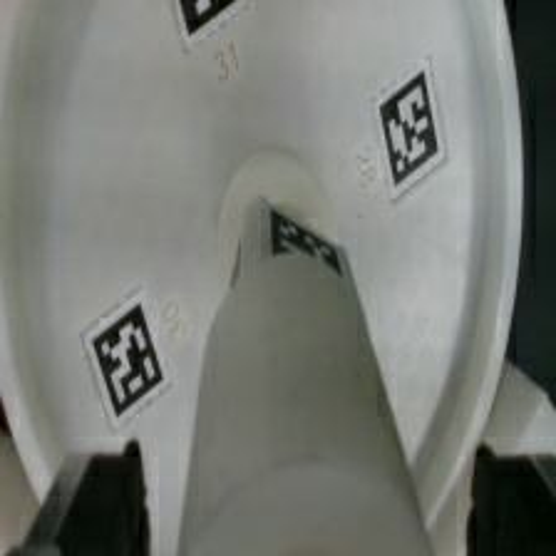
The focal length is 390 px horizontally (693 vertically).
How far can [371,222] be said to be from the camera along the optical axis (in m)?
0.163

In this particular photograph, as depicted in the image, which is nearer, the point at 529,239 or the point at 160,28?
the point at 160,28

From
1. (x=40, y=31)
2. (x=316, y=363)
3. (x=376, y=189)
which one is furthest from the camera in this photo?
(x=376, y=189)

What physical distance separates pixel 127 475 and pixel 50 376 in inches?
3.49

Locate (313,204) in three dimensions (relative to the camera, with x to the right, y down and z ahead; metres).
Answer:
(0.011, -0.013, 0.132)

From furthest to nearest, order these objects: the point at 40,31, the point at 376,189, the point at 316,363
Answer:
the point at 376,189
the point at 40,31
the point at 316,363

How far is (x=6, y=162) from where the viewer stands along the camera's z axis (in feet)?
0.423

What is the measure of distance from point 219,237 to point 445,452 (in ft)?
0.368

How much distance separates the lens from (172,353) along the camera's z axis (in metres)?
0.156

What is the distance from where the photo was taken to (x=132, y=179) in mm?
145

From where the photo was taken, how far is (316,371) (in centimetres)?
6.3

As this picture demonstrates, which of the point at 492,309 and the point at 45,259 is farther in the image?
the point at 492,309

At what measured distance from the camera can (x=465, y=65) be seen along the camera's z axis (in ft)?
0.523

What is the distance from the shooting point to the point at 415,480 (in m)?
0.178

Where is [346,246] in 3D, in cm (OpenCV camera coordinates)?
(2.7, -0.6, 16.2)

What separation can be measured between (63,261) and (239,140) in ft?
0.227

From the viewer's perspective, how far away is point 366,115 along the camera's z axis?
0.515 feet

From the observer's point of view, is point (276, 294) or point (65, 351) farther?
point (65, 351)

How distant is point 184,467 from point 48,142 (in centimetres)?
8.6

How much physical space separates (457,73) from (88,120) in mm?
143

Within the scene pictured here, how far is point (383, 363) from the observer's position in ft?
0.562

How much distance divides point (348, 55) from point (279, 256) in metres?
0.085

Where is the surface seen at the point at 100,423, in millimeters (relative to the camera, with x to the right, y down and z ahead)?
(-71, 33, 154)
